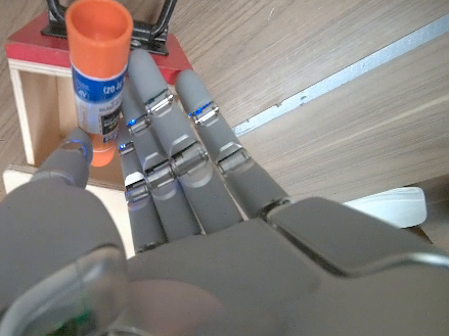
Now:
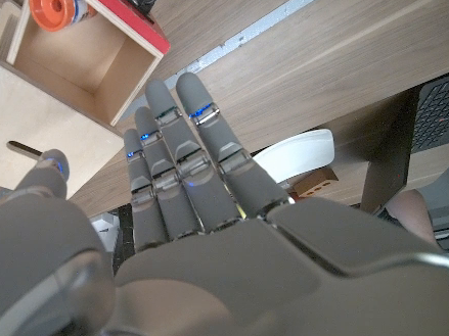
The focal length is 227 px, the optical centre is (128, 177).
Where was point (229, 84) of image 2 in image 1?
[286, 143]
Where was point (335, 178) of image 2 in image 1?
[429, 241]
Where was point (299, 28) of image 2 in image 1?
[382, 83]
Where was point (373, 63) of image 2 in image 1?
out of view
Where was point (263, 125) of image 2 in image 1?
[329, 184]
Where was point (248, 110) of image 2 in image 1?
[309, 169]
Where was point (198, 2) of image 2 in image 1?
[251, 64]
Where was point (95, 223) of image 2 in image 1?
hidden
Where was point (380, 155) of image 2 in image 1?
out of view
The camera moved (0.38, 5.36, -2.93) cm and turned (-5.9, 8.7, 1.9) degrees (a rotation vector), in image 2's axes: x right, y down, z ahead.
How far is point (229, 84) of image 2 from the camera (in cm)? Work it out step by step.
In image 1: (286, 143)
Lens distortion: small, but non-square pixels can throw off triangulation
Estimated depth ≈ 35.4 cm
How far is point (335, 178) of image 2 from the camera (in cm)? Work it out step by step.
In image 1: (429, 241)
Lens distortion: small, but non-square pixels can throw off triangulation
Estimated depth ≈ 67.1 cm
